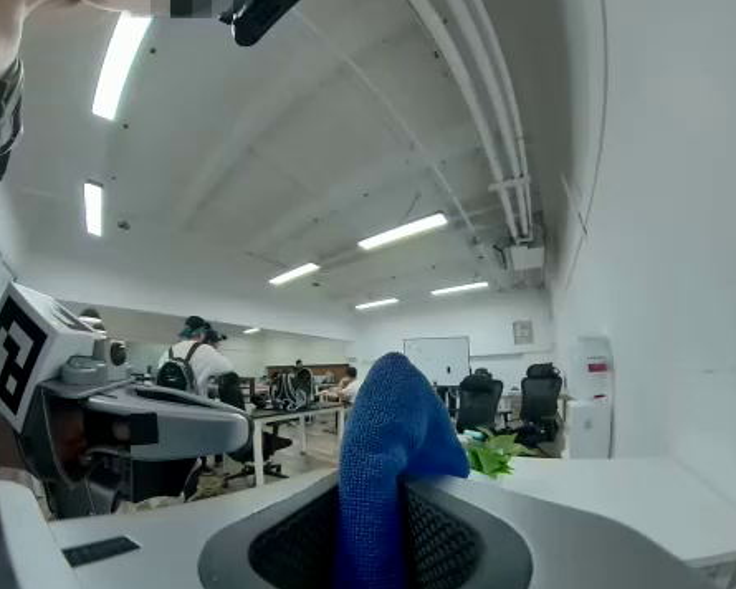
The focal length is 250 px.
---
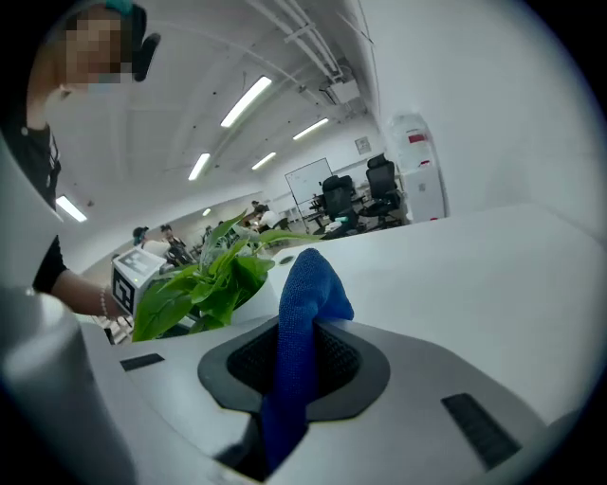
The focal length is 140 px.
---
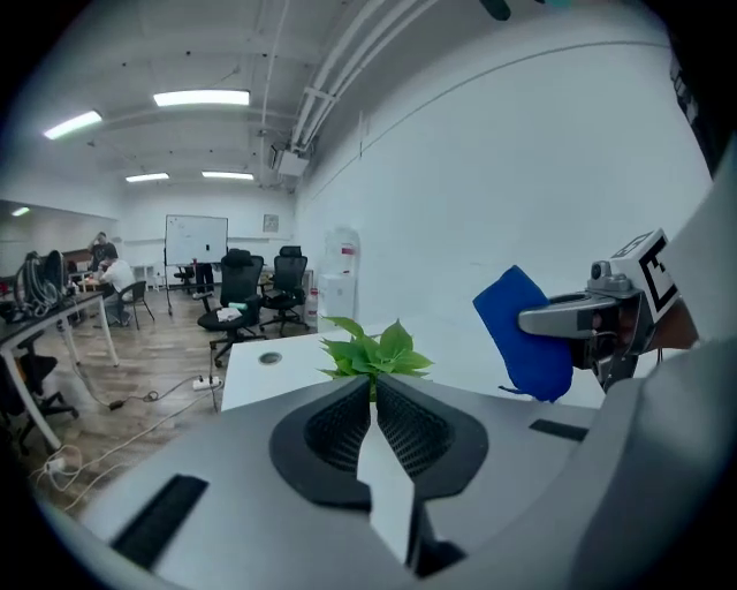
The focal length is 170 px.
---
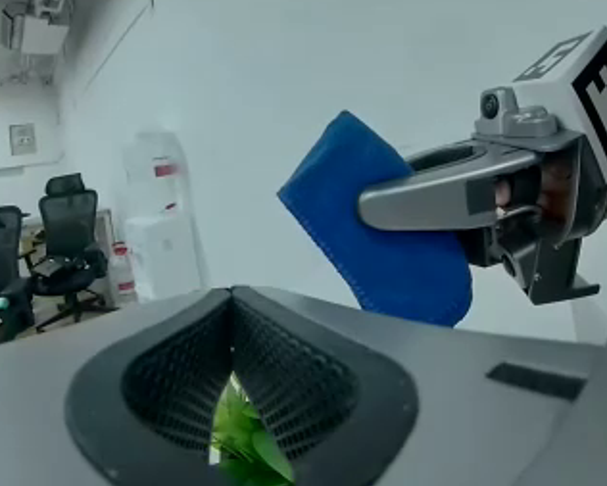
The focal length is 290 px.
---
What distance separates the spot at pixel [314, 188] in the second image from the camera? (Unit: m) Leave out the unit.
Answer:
3.76
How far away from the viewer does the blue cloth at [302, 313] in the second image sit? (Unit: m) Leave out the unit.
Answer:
0.08
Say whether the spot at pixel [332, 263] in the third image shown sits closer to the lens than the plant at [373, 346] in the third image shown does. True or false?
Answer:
false
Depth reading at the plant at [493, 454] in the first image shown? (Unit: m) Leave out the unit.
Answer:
0.49
